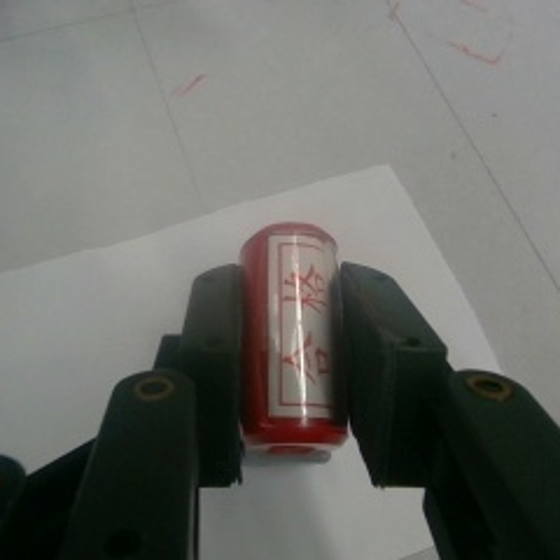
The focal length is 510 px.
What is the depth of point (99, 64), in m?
0.176
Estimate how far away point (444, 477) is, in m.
0.070
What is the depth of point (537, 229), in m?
0.156
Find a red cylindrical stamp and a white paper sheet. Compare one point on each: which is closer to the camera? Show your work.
Red cylindrical stamp: at (295, 416), depth ≈ 8.4 cm
White paper sheet: at (47, 330), depth ≈ 14.1 cm
Compare the depths: 8.4 < 14.1
Closer: red cylindrical stamp
